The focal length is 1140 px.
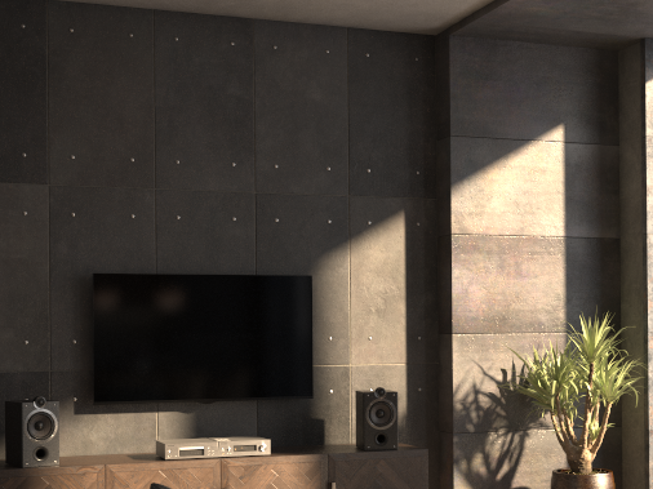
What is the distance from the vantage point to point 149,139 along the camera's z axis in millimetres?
6519

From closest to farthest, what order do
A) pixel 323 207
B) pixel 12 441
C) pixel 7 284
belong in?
pixel 12 441 → pixel 7 284 → pixel 323 207

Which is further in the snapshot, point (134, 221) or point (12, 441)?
point (134, 221)

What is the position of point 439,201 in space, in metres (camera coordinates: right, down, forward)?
(0.70, -0.26, 7.05)

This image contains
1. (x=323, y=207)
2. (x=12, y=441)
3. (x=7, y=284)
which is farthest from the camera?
(x=323, y=207)

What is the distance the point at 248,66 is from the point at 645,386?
3.08m

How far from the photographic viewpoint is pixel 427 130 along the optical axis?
7.10m

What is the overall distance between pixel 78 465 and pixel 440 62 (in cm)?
326

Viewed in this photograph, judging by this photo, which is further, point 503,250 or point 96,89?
point 503,250

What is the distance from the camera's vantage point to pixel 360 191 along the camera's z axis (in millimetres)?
6924

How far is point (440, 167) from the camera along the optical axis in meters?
7.05

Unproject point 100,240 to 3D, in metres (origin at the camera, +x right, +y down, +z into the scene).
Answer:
(-1.26, -0.02, 6.38)

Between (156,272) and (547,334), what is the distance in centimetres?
244

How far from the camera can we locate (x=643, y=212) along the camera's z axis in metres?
7.00

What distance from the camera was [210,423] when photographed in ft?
21.3

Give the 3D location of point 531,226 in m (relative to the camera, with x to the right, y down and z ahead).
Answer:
(1.27, -0.11, 7.07)

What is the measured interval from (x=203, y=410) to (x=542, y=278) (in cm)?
226

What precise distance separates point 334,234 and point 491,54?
1.47m

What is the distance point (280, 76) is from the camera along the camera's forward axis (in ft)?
22.3

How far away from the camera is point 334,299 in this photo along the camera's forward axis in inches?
268

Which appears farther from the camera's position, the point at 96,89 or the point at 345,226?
the point at 345,226

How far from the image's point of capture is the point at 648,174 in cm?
699

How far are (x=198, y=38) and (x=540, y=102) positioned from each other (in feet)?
7.03
